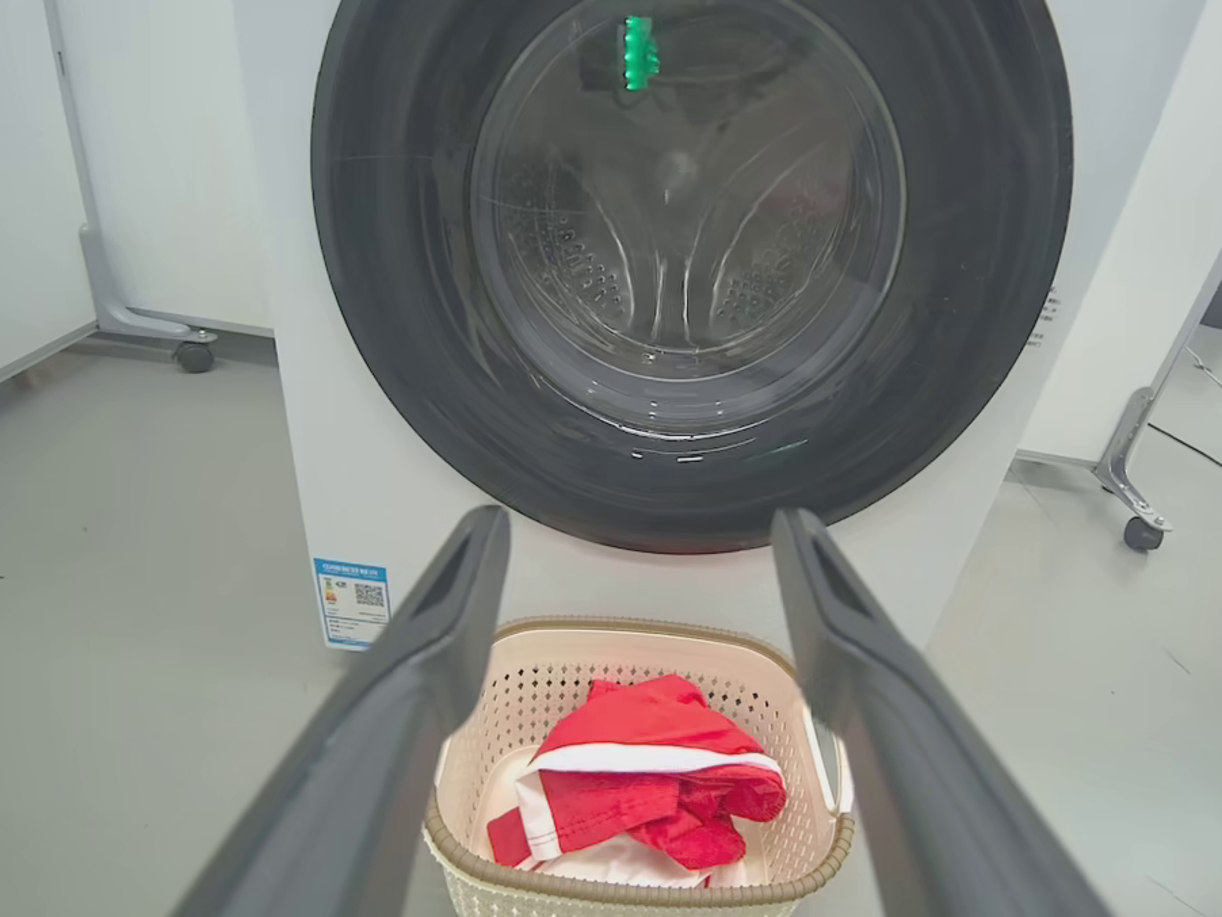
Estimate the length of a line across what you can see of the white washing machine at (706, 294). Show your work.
Actual span ≈ 57.4 cm
Opposite edges: (272, 294), (1081, 294)
Span in pixels = 1081 − 272 = 809 px
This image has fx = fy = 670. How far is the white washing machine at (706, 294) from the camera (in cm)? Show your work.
Distance = focal length × actual span / span in pixels = 670 × 57.4 / 809 = 47.5 cm
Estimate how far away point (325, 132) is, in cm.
41.1
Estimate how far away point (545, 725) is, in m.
0.571
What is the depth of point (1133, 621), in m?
0.887
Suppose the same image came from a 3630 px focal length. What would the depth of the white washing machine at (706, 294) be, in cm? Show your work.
Distance = focal length × actual span / span in pixels = 3630 × 57.4 / 809 = 257.6 cm
